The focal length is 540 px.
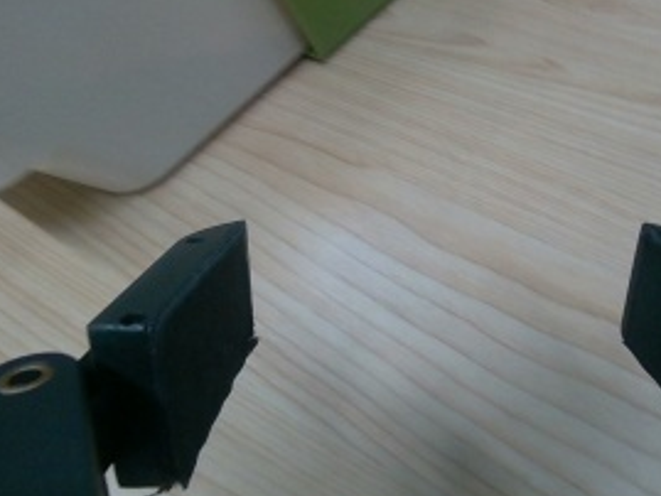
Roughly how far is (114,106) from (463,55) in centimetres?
14.8

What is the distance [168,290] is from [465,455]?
0.094 m

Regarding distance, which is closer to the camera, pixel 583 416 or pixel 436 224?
pixel 583 416

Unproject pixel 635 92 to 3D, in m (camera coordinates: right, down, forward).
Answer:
(0.126, -0.065, 0.207)

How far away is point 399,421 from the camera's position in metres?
0.141

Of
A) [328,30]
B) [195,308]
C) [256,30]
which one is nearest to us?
[195,308]

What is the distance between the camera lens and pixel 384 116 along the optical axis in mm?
214

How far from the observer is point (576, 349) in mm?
146

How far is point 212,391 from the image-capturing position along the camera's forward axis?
8.2cm

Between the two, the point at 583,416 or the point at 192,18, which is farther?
the point at 192,18

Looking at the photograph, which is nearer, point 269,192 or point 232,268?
point 232,268

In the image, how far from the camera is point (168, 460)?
71 mm

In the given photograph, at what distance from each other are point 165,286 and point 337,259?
0.333 ft

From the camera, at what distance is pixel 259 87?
221mm

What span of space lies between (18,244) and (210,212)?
0.065 m

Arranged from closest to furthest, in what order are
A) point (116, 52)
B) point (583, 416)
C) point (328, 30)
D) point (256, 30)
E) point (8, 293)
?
point (583, 416)
point (116, 52)
point (8, 293)
point (256, 30)
point (328, 30)

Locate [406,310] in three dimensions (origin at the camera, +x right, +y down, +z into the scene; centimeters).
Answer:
(2.3, 1.9, 16.0)

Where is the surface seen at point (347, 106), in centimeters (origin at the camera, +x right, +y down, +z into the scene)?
(0.7, -5.9, 22.0)

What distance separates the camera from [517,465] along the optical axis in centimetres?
13.1

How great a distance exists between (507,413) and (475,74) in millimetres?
148

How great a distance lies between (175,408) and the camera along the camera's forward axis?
0.071 metres

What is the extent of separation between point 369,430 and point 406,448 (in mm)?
11

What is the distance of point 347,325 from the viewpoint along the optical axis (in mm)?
160
